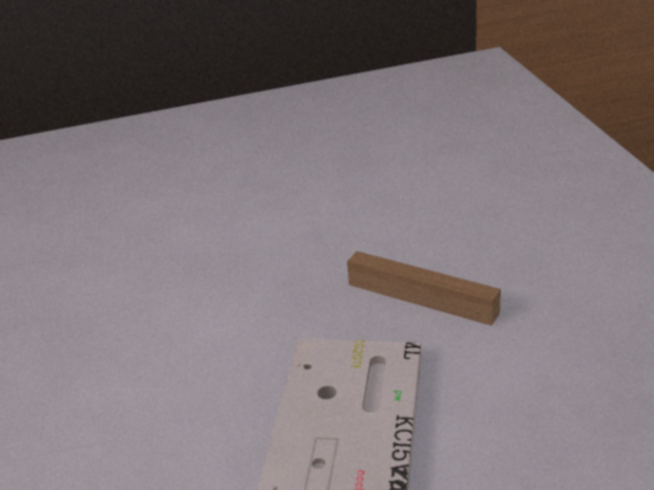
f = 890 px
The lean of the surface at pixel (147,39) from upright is 0°.
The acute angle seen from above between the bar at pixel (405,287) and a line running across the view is 31°.
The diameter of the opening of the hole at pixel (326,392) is 1 cm.
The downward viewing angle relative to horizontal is 34°.
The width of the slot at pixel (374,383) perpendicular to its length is 1 cm.
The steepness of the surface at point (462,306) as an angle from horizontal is 90°.
